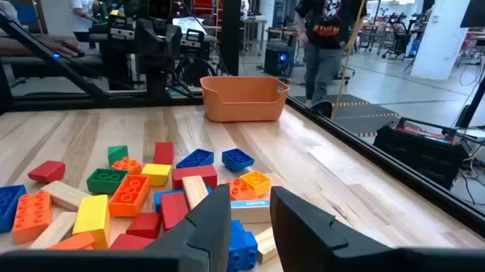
When laying out callouts, which side of the orange block @ (34, 207), right or left, is nearer the gripper?

right

Suppose someone nudged the red block @ (49, 173) farther from the gripper. In the camera's view, would it shift left or right?

left

Suppose another picture is butted against this photo's right edge. Is the green block @ (103, 181) nearer that shared border than the opposite edge?

no

From the camera's view, which way would the red block @ (49, 173) have to be slid to move it toward the gripper, left or right?

right

